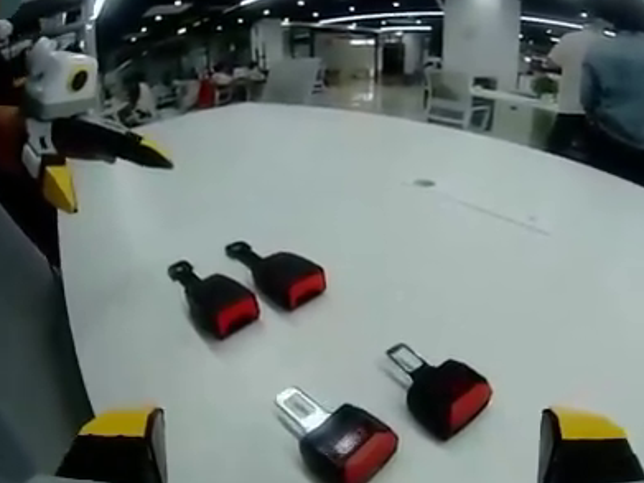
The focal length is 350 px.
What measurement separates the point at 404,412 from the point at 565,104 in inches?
97.54

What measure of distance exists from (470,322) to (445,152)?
64.8 cm

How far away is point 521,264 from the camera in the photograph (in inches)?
15.07

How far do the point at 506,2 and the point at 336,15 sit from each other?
3095 mm

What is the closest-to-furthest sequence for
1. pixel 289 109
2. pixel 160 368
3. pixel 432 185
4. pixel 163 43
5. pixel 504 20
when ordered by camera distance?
pixel 160 368
pixel 432 185
pixel 289 109
pixel 504 20
pixel 163 43

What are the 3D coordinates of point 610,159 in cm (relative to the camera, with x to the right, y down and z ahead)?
(141.3, -44.2, 126.0)

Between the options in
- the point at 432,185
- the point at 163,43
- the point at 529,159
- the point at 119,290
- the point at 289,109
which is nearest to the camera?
the point at 119,290

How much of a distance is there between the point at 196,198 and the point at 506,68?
18.485 ft

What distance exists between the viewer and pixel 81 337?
0.990ft

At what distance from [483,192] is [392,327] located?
41.1cm

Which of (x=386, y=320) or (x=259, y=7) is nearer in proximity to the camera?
(x=386, y=320)

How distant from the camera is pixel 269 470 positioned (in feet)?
0.622

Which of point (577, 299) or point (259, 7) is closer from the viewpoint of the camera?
point (577, 299)

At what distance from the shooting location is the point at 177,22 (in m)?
5.175

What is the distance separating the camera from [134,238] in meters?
0.501

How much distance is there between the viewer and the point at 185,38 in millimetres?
5416

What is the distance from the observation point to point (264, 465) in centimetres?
19.3

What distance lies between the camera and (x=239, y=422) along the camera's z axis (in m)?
0.224

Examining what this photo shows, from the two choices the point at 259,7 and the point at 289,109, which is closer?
the point at 289,109

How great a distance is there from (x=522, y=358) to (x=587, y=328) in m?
0.098

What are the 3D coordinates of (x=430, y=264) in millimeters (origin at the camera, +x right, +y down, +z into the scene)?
(127, 26, 394)

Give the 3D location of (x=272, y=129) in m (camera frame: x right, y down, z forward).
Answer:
(-0.177, -0.400, 1.195)

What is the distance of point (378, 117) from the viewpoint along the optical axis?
4.331 feet
